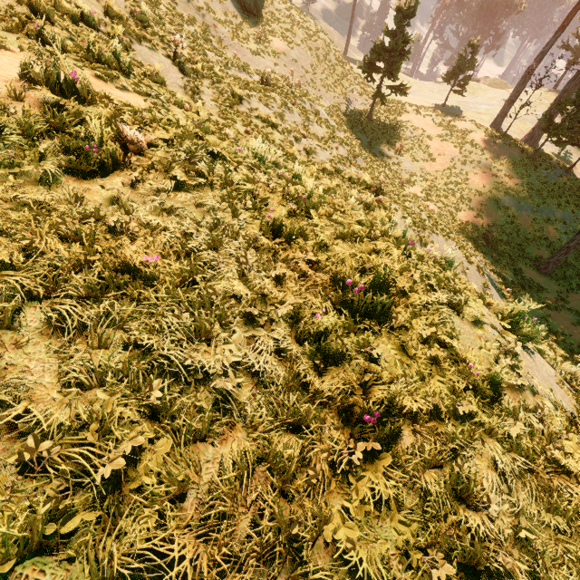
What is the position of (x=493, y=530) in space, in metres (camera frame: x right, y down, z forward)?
(1.40, 1.65, 1.99)

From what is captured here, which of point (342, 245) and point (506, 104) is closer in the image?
point (342, 245)

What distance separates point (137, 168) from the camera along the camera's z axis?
2.85 m

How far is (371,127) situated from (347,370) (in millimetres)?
31290

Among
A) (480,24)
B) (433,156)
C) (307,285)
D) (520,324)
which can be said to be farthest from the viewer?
(480,24)

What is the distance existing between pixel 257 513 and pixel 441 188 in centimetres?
2704

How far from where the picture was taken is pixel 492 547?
177cm

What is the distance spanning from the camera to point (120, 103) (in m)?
3.50

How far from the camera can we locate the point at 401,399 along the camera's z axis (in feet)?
7.38

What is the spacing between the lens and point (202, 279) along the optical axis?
2213 millimetres

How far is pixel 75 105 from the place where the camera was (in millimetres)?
3086

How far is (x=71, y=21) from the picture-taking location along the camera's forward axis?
6754mm

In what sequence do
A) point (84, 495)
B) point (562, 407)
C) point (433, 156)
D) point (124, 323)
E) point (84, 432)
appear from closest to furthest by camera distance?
point (84, 495) < point (84, 432) < point (124, 323) < point (562, 407) < point (433, 156)

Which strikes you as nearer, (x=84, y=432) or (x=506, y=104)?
(x=84, y=432)

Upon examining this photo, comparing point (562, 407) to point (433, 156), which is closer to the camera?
point (562, 407)

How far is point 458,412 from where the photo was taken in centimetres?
232

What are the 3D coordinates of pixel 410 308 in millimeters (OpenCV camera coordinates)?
(1182, 183, 2855)

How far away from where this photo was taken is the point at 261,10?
2362 centimetres

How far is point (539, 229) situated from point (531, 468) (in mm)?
26512

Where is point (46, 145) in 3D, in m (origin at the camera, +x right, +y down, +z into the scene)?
(-2.05, -1.22, 2.44)

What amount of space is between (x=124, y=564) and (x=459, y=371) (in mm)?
2653

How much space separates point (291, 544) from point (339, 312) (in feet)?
5.54

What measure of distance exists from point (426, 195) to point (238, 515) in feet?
82.6
